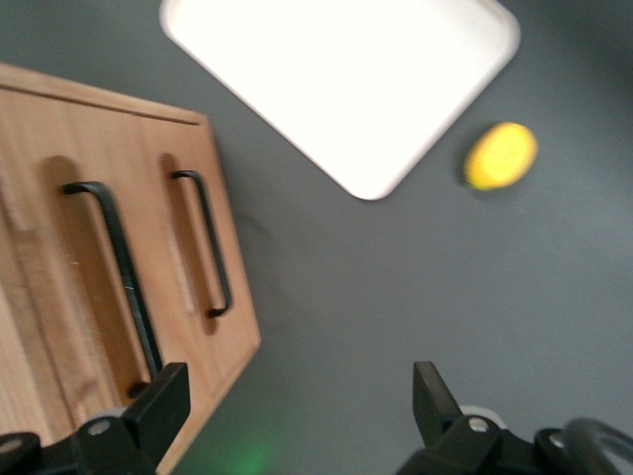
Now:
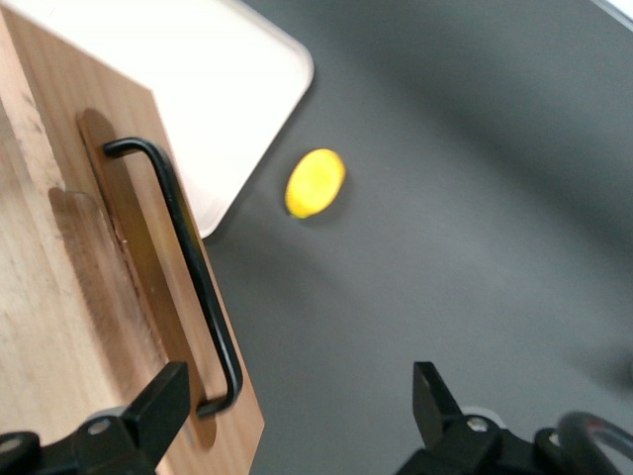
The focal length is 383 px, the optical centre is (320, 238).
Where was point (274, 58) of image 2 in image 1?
[478, 27]
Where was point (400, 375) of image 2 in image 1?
[544, 353]
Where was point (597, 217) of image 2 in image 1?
out of view
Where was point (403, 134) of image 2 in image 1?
[600, 116]
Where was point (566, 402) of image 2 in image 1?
out of view
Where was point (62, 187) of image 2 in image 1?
moved
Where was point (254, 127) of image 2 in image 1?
[445, 95]
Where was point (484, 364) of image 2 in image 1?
out of view
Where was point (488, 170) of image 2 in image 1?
out of view
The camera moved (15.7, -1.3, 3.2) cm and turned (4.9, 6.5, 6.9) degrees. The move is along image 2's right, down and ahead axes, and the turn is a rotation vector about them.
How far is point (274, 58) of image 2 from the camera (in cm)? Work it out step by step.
Same point in image 1: (478, 27)
Lens distortion: small
With the camera's turn undone = (478, 27) rotated by (-4.9, -6.5, -6.9) degrees = (402, 61)
Shift in x = 402 − 274 = 128 px
Pixels from centre = 402 − 320 = 82 px
Depth = (focal length × move right − pixels from centre × move ahead) ÷ shift = (383 × 15.7 − 82 × 3.2) ÷ 128 = (6013.1 − 262.4) ÷ 128 = 5750.7 ÷ 128 = 44.9 cm
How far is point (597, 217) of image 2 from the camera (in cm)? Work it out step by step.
Same point in image 1: out of view, so can't triangulate
Depth ≈ 44.8 cm
